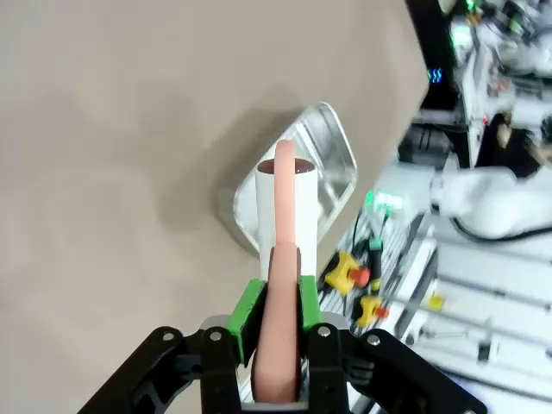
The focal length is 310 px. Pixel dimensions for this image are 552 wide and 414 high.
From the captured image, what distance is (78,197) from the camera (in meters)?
0.228

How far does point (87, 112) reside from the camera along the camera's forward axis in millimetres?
221

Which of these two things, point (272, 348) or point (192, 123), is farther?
point (192, 123)

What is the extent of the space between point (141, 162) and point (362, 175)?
0.373m

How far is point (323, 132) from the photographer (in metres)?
0.387

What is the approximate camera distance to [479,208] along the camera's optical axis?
2.059 feet

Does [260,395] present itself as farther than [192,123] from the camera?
No

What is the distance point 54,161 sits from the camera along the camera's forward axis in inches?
8.20

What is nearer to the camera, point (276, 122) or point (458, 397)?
point (458, 397)

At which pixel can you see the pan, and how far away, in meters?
(336, 159), 0.410 meters

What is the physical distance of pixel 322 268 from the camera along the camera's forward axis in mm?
481

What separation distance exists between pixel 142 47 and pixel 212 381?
0.276 metres

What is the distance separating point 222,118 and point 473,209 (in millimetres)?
638

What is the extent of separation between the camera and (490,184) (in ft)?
2.059

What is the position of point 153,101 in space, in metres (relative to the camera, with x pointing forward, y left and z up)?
(0.261, 0.112, 0.102)

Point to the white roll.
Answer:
[268,208]

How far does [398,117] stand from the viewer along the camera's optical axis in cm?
59.0

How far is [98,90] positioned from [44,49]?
0.212 ft

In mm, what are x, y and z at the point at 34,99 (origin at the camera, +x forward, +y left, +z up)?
(186, 192, 90)
